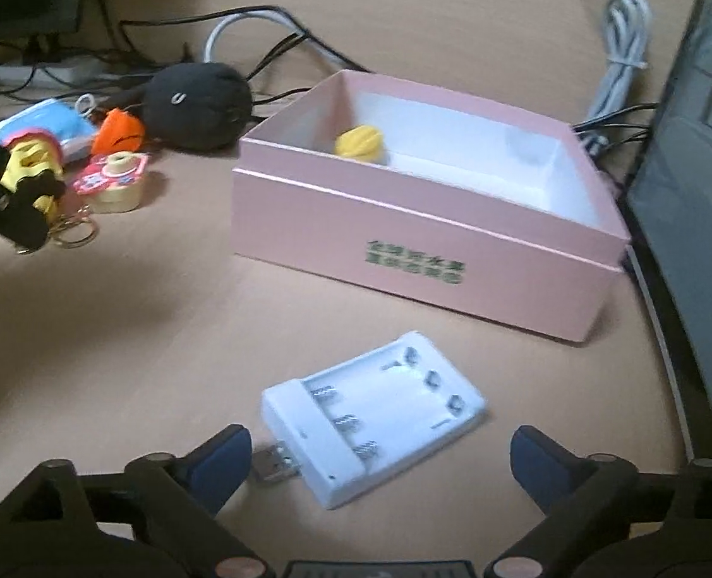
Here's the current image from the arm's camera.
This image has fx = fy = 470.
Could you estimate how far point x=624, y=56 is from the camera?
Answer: 0.324 metres
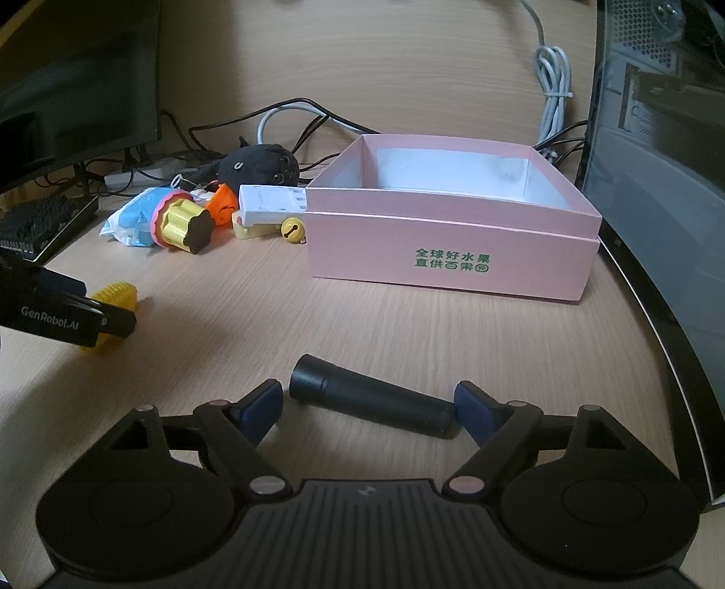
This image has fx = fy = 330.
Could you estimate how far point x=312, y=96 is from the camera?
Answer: 0.399 metres
